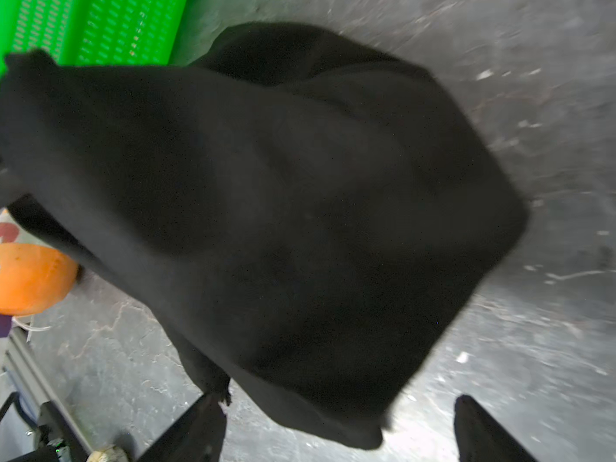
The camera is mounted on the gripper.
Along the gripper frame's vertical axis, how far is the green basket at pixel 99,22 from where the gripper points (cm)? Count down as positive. -13.5
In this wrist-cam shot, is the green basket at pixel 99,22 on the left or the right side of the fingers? left
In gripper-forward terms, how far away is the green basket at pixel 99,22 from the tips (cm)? 25.1
